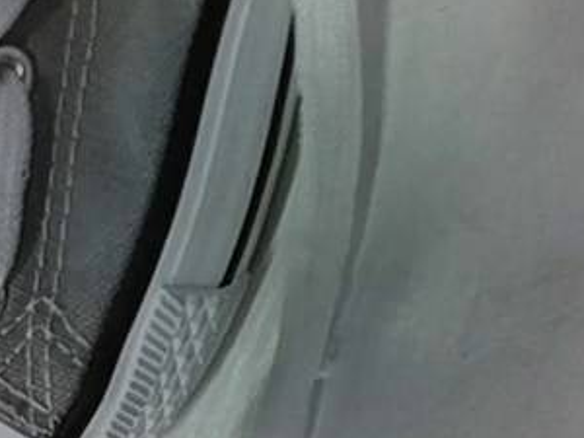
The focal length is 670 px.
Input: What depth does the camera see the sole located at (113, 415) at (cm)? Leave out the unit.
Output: 9.6
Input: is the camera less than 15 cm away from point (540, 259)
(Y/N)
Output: Y
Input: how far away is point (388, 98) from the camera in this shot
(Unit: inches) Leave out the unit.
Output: 4.1
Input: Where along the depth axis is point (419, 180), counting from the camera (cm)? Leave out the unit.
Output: 10.3
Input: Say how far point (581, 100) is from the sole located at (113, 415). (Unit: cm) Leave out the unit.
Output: 8.4
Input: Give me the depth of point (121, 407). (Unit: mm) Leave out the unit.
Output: 96
